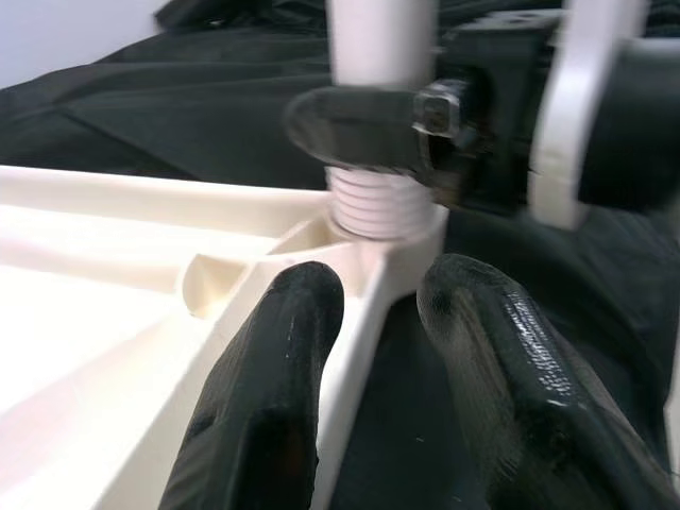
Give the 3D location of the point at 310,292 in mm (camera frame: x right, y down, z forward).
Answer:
(-7, 7, 83)

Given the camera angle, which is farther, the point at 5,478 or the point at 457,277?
the point at 5,478

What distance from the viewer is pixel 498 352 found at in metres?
0.06

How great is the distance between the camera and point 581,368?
0.06 meters

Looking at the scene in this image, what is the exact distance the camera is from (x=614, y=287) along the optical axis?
22.0 cm

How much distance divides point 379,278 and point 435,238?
0.114 ft

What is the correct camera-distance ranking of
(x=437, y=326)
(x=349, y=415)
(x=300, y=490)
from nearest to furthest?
(x=300, y=490)
(x=437, y=326)
(x=349, y=415)

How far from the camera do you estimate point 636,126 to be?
105 millimetres

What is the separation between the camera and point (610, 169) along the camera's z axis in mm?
111

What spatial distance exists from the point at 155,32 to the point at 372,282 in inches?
24.28

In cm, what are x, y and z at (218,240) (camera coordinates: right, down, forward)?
(-6.8, -0.7, 23.2)

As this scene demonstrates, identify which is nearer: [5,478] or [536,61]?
[536,61]

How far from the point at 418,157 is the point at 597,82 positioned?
50 millimetres

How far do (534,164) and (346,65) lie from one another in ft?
0.23

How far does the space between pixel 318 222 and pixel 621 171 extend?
0.12m

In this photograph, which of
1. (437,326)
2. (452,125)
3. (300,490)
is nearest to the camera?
(300,490)

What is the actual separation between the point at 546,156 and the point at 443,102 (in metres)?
0.03

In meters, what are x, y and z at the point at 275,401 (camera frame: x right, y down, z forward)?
(-0.010, 0.020, 0.059)

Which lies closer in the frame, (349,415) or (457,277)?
(457,277)

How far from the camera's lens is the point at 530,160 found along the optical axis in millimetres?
120

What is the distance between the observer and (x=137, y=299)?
0.22m

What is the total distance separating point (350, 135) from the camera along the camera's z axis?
0.14m

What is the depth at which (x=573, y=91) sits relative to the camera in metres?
0.10
